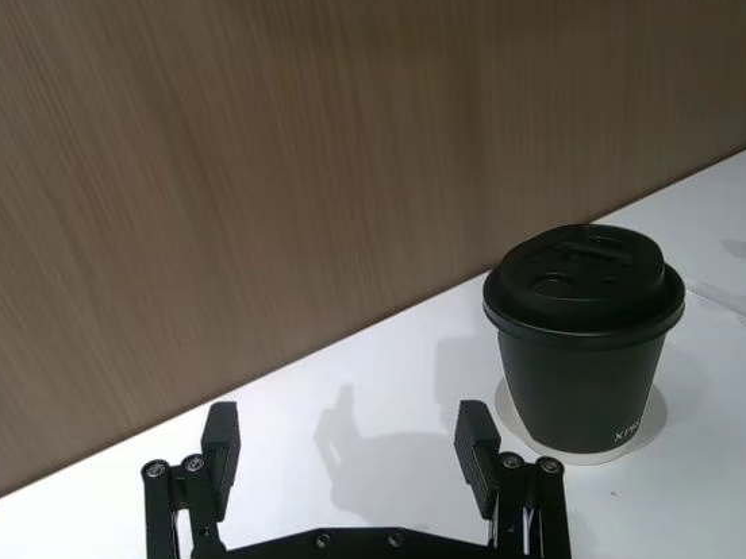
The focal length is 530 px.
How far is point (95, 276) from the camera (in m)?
0.333
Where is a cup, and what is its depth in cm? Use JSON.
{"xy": [588, 347], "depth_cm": 22.9}
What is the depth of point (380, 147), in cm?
39.1
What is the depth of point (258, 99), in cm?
33.8
